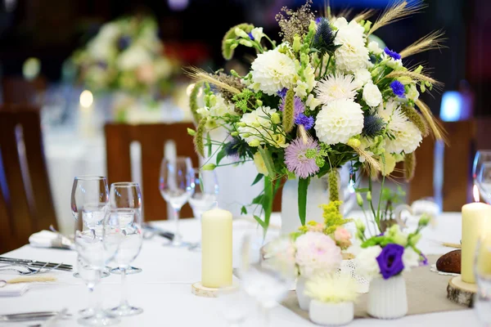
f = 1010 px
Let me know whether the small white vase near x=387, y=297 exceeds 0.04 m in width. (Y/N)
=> Y
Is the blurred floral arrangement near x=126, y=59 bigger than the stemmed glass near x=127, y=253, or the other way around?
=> the blurred floral arrangement
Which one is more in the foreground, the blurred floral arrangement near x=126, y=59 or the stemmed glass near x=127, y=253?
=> the stemmed glass
